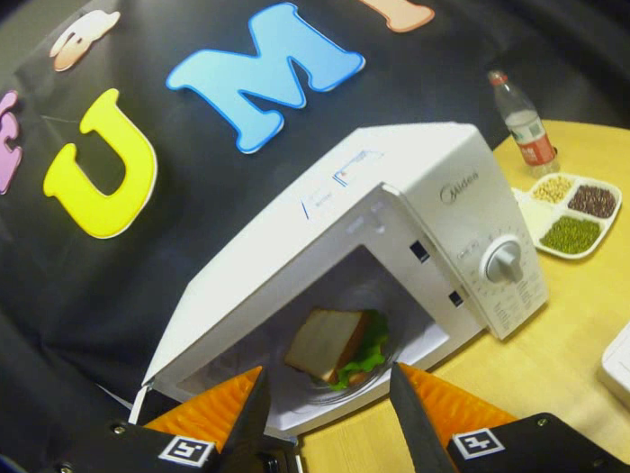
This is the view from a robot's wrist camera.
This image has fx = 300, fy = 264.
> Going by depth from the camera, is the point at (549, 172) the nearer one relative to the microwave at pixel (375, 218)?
no
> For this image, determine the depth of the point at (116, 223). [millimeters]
529 millimeters
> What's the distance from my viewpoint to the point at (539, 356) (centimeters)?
21.5 centimeters
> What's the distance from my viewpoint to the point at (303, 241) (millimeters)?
219 millimeters
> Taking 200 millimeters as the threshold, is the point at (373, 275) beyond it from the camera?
yes
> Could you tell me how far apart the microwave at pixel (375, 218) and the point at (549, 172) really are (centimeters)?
40.4 centimeters
